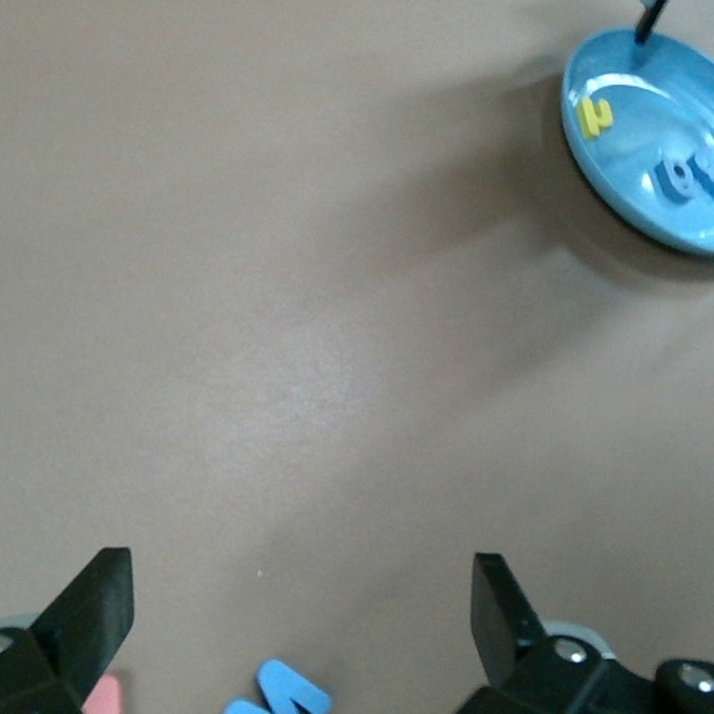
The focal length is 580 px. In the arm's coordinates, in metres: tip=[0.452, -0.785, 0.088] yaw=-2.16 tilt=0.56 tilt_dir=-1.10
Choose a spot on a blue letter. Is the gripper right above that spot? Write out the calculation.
Blue letter: pixel (292, 690)
Going straight down, the gripper lands at: (253, 588)
Error right in the image ≈ 0.016 m
Error up in the image ≈ -0.039 m
Image right, in the arm's axes = (cos(yaw), sin(yaw)) = (cos(-2.16), sin(-2.16)) = (-0.556, -0.831)
Image up, in the arm's axes = (-sin(yaw), cos(yaw)) = (0.831, -0.556)
Move = error right × image right + error up × image up = 0.016 × (-0.556, -0.831) + (-0.039) × (0.831, -0.556) = (-0.041, 0.008) m
Goal = tip + move = (0.452, -0.785) + (-0.041, 0.008) = (0.411, -0.777) m
Length of the move = √((-0.041)² + 0.008²) = 0.042 m
Lined up (within 0.02 m)? 0.042 ≥ 0.02, so no
